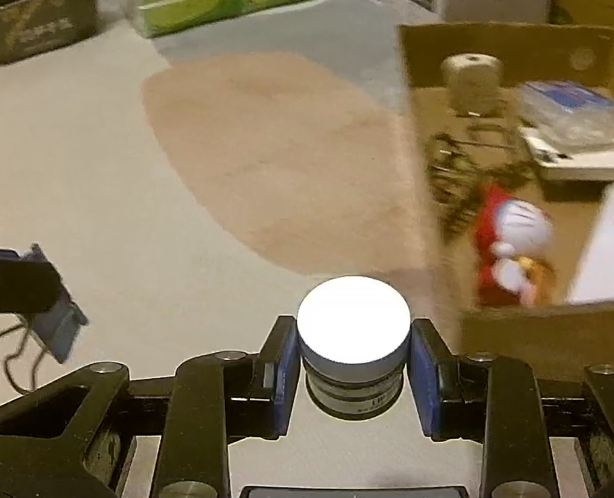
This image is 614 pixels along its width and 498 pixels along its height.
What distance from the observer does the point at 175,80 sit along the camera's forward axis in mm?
564

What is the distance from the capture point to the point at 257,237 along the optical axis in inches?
14.45

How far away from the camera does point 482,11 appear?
1.570 ft

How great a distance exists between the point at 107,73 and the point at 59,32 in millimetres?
164

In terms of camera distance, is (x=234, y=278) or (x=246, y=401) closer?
(x=246, y=401)

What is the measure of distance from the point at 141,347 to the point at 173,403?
0.234 metres

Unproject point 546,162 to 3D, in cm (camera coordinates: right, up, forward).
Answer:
(17.0, 6.0, 37.6)

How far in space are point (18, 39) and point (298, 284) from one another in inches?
23.03

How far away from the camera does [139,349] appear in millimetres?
303

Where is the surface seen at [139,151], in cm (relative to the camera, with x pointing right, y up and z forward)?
(-14.2, 8.0, 46.1)

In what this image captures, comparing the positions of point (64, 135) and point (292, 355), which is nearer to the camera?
point (292, 355)

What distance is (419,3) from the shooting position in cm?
49.8

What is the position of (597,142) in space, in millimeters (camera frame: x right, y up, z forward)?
(219, 78, 384)

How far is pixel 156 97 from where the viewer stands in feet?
1.765

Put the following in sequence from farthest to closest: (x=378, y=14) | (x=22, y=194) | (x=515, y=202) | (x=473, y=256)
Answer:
(x=378, y=14), (x=22, y=194), (x=473, y=256), (x=515, y=202)

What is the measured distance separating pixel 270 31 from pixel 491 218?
1.479 ft

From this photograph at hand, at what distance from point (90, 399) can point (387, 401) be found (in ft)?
0.254

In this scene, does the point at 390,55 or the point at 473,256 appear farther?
the point at 390,55

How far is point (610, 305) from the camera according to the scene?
214mm

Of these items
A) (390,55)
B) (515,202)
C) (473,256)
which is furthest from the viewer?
(390,55)

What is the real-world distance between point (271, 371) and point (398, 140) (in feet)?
1.180

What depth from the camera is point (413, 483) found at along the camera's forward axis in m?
0.231

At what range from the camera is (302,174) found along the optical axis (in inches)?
16.28
